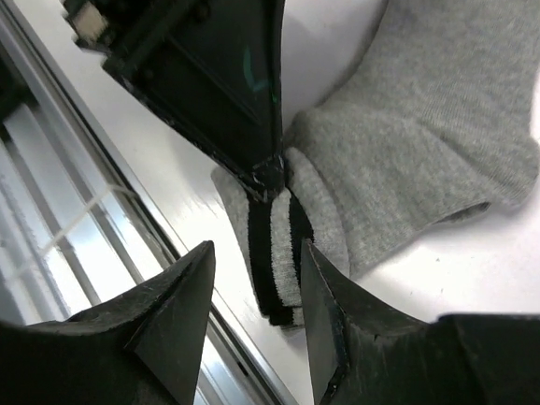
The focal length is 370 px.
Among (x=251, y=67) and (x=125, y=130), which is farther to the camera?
(x=125, y=130)

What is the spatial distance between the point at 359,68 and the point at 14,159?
230mm

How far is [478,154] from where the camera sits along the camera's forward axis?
16.7 cm

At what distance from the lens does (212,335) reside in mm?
181

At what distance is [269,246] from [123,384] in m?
0.093

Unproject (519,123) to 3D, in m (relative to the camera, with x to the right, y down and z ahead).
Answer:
(0.113, -0.035, 0.165)

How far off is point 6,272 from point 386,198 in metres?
0.225

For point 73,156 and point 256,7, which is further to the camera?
point 73,156

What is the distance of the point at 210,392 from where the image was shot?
174mm

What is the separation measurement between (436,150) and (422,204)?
26mm

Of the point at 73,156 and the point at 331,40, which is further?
the point at 73,156

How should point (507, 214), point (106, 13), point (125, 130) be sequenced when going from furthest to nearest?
point (125, 130), point (507, 214), point (106, 13)

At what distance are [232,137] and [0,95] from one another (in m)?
0.199

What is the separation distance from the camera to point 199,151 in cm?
20.9

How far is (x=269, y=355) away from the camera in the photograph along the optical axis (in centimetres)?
17.3

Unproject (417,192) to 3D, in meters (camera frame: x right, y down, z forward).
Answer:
(0.067, -0.005, 0.168)

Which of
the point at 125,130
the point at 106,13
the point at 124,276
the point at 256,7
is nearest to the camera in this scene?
the point at 106,13

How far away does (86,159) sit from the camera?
0.747 ft

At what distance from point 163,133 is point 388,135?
0.421ft

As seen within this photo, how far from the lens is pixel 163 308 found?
0.273 ft

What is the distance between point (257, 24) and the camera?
0.140 m

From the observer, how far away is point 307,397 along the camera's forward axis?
0.537ft

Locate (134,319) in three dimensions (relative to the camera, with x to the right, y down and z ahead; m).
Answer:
(-0.027, 0.024, 0.073)
